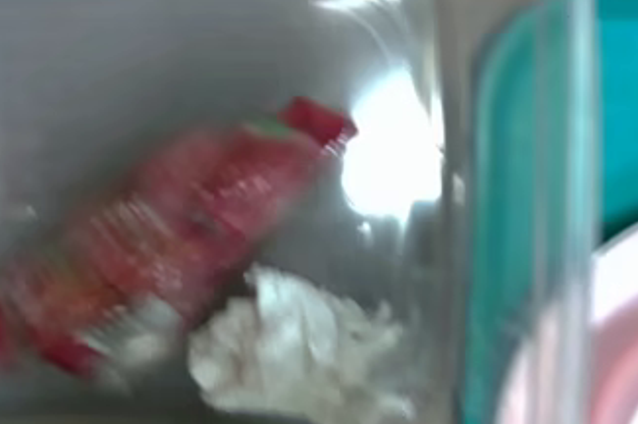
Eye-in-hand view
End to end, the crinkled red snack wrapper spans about 161mm.
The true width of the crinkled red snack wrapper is 57mm.
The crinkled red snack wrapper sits 222mm from the camera.
